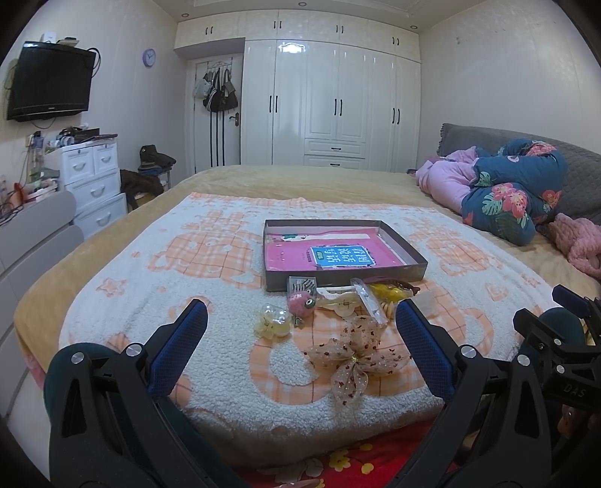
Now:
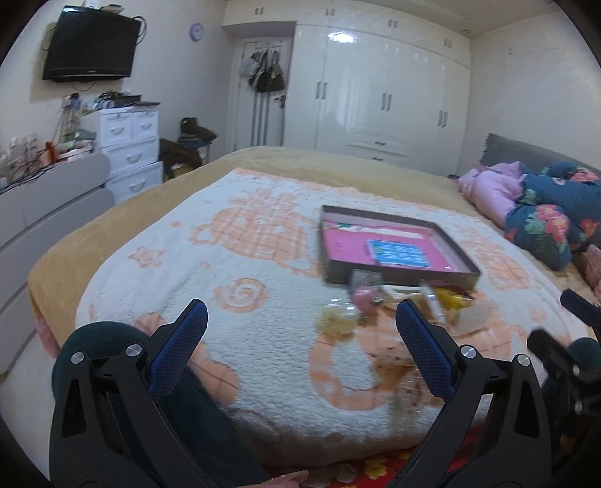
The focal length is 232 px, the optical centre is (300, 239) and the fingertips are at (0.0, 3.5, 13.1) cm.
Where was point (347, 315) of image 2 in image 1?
[279, 319]
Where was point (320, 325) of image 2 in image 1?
[258, 331]
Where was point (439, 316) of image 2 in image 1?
[374, 311]
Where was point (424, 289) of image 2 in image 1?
[357, 287]
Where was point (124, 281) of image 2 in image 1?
[94, 310]
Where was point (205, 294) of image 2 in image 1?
[161, 314]
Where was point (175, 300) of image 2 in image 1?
[136, 321]
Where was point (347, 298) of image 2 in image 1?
[285, 304]
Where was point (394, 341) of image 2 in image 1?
[328, 339]
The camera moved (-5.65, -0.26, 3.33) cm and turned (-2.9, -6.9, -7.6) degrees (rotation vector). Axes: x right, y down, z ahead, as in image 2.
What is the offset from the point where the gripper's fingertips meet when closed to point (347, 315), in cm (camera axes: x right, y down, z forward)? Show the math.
Match in image 1: (279, 319)
Lens distortion: too large to triangulate
Estimated depth: about 24.4 cm
Right of the camera: about 5.2 cm
Down from the camera: about 8.5 cm
Offset = (right, down, depth) - fingertips = (5.2, 8.5, 24.4) - (0.0, 3.5, 13.1) = (5.2, 5.0, 11.3) cm
Between the fingers? no
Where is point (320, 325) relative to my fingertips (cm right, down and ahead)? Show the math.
Match in image 1: (258, 331)
Lens distortion: too large to triangulate
Estimated depth: about 25.6 cm
Right of the camera: about 2.4 cm
Down from the camera: about 10.1 cm
Offset = (right, down, depth) - fingertips = (2.4, 10.1, 25.6) - (0.0, 3.5, 13.1) = (2.4, 6.6, 12.5) cm
Between the fingers? no
